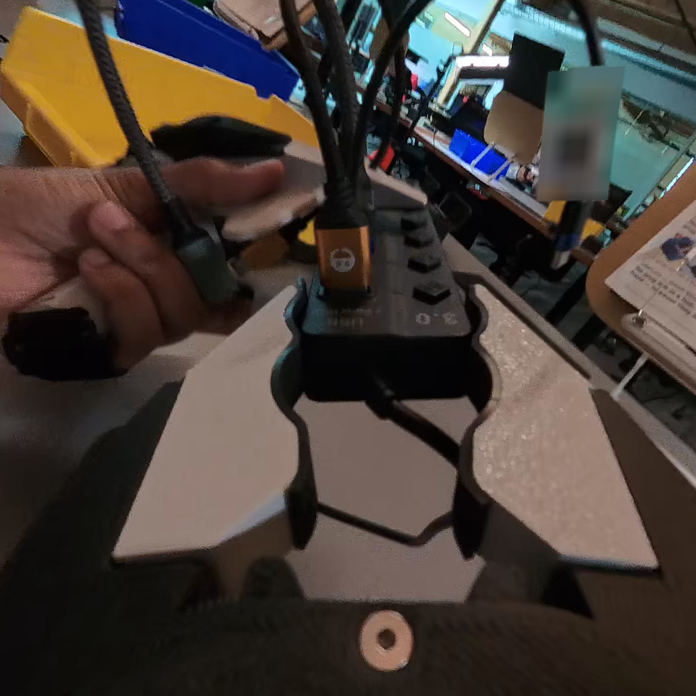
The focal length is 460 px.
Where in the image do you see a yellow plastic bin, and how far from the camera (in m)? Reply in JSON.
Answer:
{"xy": [80, 88], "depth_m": 0.453}

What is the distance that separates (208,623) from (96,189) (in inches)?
7.30

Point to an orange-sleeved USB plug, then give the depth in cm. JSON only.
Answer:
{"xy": [342, 259], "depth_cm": 12.1}

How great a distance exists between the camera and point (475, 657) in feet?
0.161

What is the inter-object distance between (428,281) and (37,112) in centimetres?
41.3

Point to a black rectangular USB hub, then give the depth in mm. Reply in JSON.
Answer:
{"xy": [389, 311], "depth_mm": 117}

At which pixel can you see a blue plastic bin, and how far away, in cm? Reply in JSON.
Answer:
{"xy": [197, 29], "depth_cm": 74.0}

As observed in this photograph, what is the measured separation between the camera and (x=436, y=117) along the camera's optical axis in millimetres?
4015

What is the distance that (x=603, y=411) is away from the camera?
0.269 ft

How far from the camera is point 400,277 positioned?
130 mm

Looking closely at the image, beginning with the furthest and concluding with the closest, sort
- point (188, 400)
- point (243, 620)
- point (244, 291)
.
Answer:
point (244, 291) > point (188, 400) > point (243, 620)

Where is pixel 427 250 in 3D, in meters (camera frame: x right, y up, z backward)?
(0.026, 0.032, -0.143)

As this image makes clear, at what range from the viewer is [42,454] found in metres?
0.228

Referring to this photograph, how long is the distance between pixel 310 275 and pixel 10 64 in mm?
389

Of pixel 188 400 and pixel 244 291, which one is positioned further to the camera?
pixel 244 291

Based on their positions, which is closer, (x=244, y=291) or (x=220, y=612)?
(x=220, y=612)

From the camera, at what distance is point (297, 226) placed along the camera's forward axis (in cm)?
21.3

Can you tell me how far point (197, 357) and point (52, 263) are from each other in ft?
0.430

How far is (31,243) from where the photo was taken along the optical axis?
191 mm

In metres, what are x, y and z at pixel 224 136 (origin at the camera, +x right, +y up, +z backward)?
(-0.052, 0.092, -0.199)

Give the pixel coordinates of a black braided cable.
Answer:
(310, 64)

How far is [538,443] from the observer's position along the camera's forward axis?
77 mm

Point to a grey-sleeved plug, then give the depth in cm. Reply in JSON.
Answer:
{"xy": [206, 264], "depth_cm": 19.0}
